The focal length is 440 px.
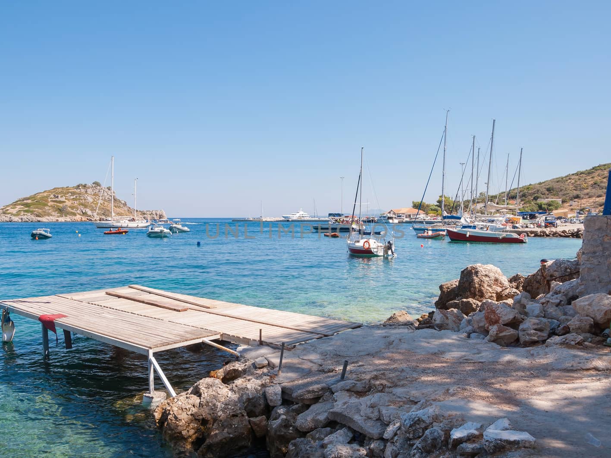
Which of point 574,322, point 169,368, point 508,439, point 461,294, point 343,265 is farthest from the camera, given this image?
point 343,265

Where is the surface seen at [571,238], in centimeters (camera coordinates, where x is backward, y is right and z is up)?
(-5693, 3412, -130)

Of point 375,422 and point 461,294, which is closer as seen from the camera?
point 375,422

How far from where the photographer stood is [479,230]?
51.8 meters

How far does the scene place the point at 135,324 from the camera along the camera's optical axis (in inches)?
405

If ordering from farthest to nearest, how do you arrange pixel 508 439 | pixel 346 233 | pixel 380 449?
pixel 346 233 > pixel 380 449 > pixel 508 439

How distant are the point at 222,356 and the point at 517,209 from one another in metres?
69.9

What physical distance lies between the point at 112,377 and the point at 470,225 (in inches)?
1996

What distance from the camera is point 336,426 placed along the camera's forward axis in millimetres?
5747

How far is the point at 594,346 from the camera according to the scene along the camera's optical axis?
6.68 meters

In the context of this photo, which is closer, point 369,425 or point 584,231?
point 369,425

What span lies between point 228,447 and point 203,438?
1.66 ft

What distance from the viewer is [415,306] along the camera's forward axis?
17.4 m

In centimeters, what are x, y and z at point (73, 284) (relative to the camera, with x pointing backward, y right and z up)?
(-2400, -1263, -304)

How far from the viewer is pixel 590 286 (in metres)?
8.26

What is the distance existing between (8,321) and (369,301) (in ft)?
42.0

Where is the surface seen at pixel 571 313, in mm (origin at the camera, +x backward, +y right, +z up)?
(-7864, 4713, -1503)

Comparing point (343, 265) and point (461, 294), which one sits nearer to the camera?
point (461, 294)

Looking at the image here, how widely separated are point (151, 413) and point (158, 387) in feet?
4.26

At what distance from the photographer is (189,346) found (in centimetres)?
1173

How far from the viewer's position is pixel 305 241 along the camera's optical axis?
64.7 m

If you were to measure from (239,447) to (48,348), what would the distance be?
25.1ft

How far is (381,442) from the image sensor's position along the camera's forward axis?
4.99 m
